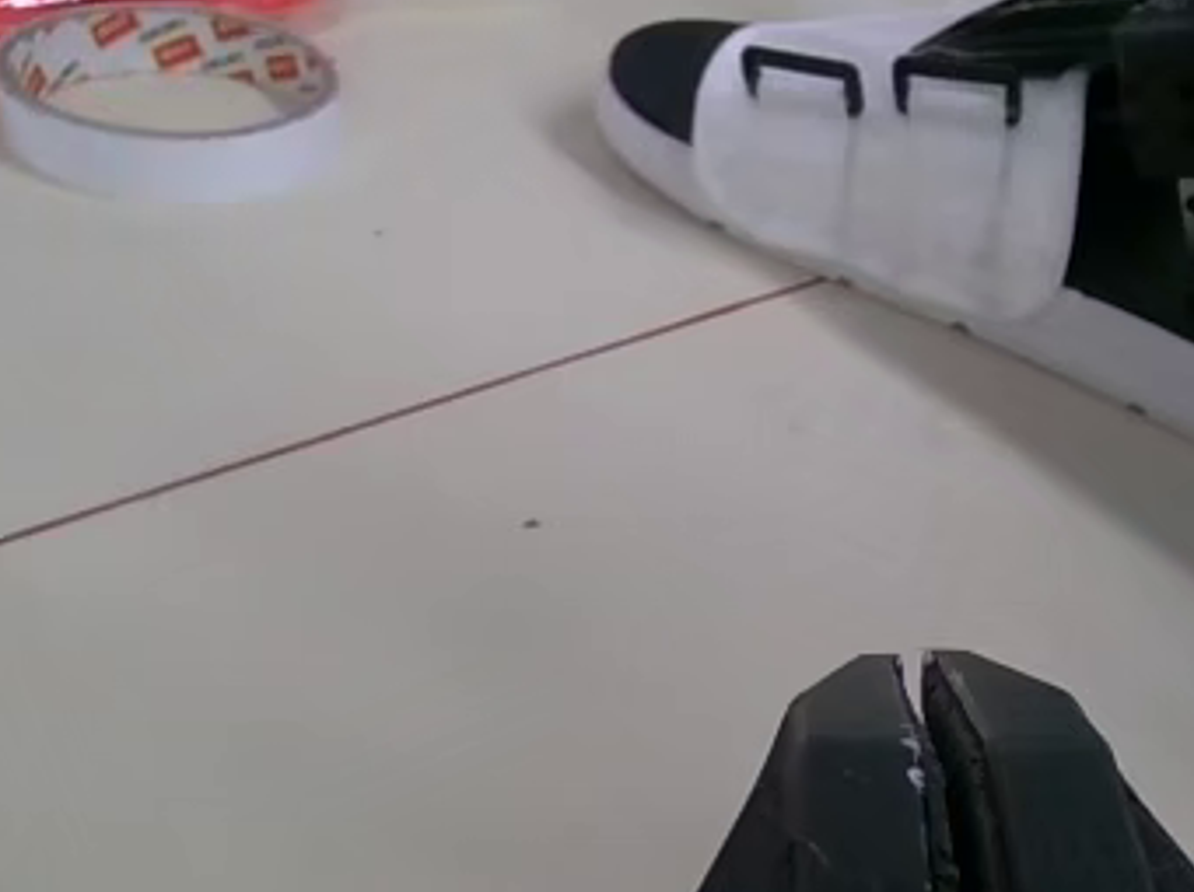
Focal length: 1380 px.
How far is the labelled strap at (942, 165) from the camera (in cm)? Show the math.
Real size: about 10.3 cm
Endpoints: (702, 85), (1074, 209)
Size in the image = sqrt((1074 - 702)^2 + (209 - 85)^2) = 392 px
Distance from the camera = focal length * real size / size in the image = 1380 * 10.3 / 392 = 36.3 cm
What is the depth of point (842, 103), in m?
0.341
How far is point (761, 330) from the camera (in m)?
0.356
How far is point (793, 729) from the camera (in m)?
0.079
